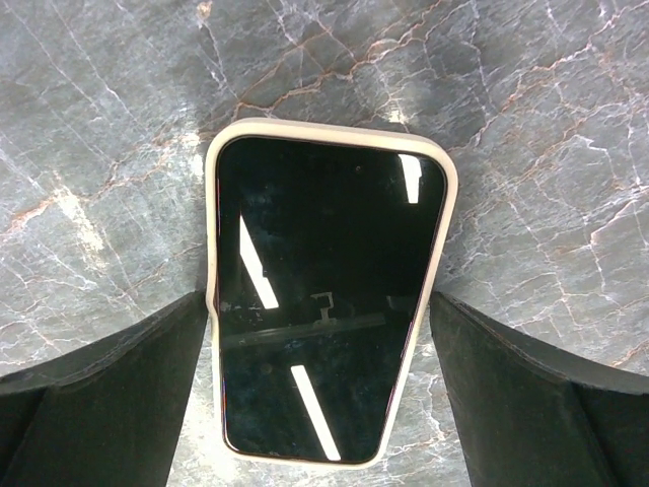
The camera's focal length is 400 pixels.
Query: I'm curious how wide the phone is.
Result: For the phone, the width is 7.7 cm.
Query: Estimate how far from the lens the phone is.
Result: The z-distance from the camera to the phone is 12.5 cm.
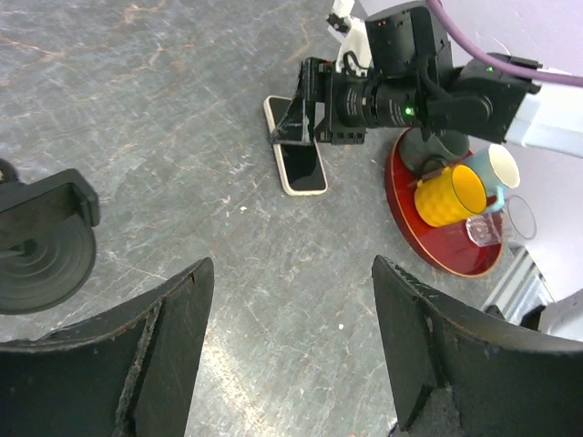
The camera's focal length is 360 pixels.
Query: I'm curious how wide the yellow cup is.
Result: For the yellow cup, the width is 8.2 cm.
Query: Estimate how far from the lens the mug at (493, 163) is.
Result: The z-distance from the camera to the mug at (493, 163) is 58.7 cm.
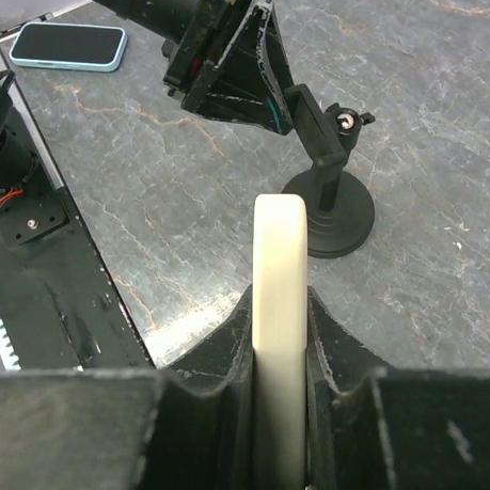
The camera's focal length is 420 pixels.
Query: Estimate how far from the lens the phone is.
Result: The z-distance from the camera to the phone is 58.0 cm.
